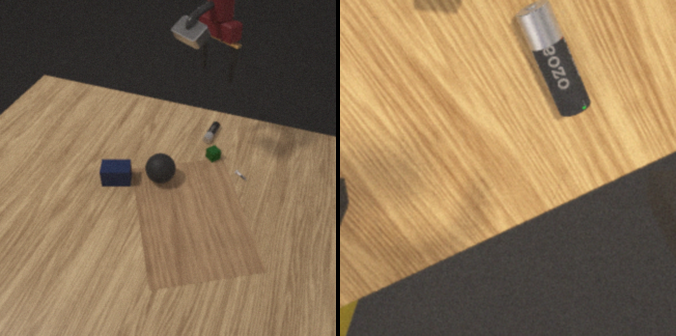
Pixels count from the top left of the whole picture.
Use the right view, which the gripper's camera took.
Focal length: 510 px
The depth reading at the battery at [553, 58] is 298 mm.
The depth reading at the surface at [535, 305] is 1310 mm.
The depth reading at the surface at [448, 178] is 366 mm.
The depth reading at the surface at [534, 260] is 1233 mm.
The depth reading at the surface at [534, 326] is 1348 mm.
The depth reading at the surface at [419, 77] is 326 mm.
